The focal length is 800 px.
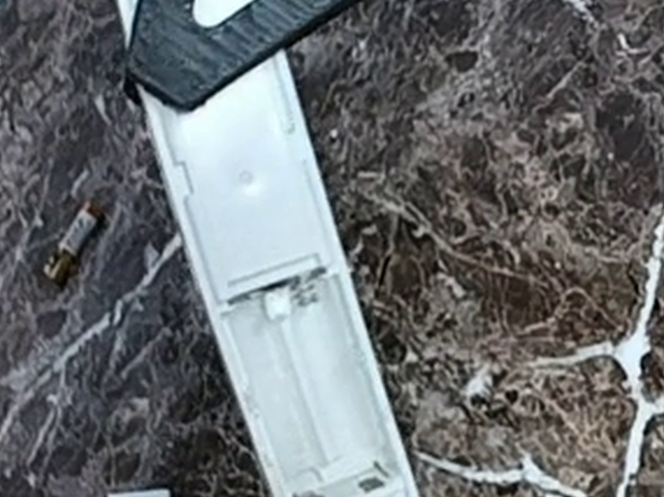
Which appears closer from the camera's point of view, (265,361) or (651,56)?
(265,361)

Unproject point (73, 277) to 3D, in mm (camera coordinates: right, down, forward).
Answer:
(-130, 15, 386)

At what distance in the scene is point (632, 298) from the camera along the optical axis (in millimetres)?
330

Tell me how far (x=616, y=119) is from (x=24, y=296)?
31.1 centimetres

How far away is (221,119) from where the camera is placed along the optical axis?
0.490 feet

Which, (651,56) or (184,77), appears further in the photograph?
(651,56)

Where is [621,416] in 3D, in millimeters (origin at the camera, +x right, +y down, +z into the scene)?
(118, 70, 307)

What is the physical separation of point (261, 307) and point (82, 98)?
0.33 m

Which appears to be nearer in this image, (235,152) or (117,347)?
(235,152)

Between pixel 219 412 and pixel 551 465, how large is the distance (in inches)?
5.59

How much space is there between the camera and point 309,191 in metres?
0.15

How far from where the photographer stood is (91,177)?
414mm

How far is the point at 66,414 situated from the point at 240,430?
0.09 m

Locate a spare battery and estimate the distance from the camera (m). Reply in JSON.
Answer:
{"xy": [77, 242], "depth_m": 0.389}

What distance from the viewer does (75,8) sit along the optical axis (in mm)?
485

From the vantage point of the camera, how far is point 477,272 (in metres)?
0.35

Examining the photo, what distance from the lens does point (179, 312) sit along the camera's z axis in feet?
1.20

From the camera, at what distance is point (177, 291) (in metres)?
0.37

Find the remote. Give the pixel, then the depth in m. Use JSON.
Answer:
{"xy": [270, 258], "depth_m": 0.154}
